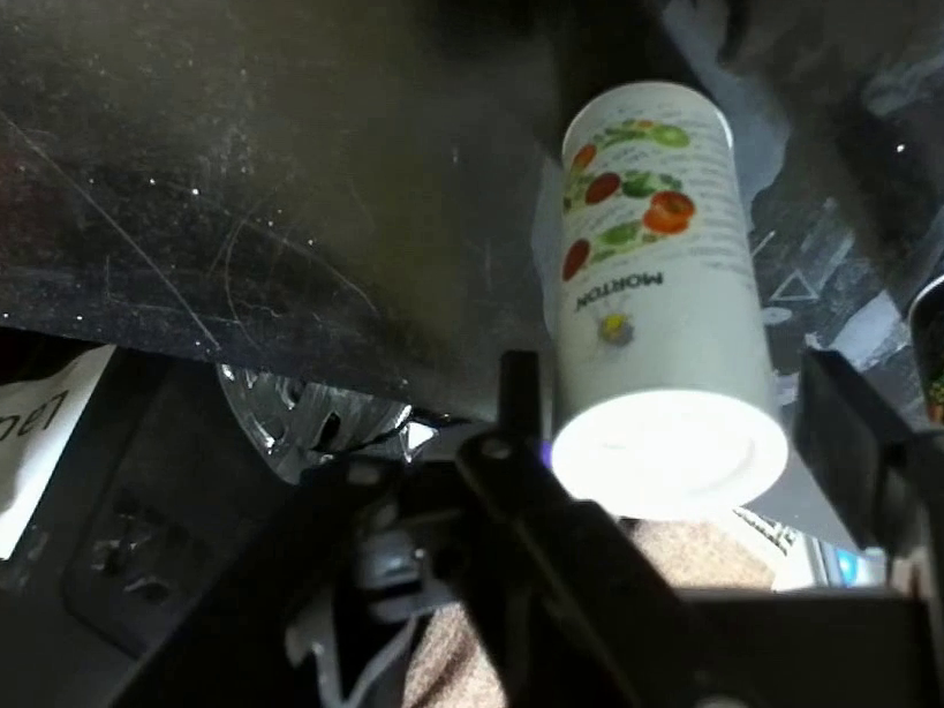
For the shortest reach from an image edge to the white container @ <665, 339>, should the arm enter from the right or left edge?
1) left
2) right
2)
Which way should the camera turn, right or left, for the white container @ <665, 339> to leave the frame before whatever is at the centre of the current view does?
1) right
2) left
2)
